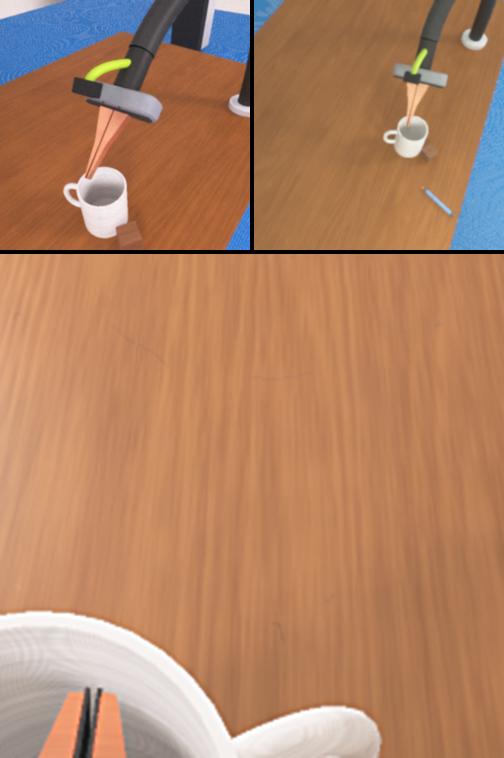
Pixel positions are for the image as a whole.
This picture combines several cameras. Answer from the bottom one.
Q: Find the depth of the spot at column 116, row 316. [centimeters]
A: 34.9cm
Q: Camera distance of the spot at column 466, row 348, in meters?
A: 0.339m
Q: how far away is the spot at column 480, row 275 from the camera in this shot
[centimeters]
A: 36.2cm
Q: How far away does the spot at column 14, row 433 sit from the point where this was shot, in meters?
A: 0.312m
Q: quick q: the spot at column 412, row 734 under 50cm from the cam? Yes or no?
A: yes
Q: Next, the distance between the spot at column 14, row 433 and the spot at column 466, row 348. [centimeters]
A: 18.6cm
